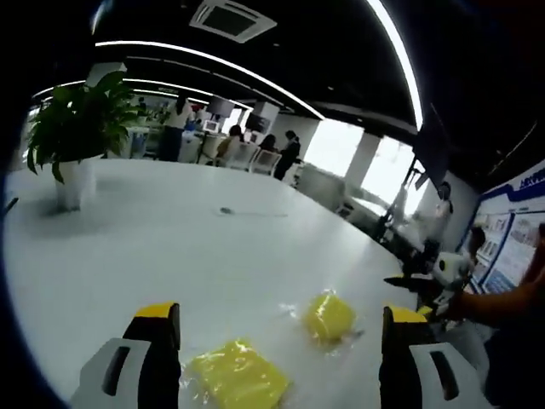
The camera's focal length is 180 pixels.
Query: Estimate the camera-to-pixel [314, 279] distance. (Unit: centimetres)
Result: roughly 38.7 cm
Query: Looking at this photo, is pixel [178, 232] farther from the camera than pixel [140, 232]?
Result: yes
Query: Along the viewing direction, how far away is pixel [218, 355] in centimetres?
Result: roughly 13.5 cm
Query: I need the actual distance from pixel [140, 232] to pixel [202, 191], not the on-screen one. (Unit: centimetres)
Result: roughly 33.2 cm
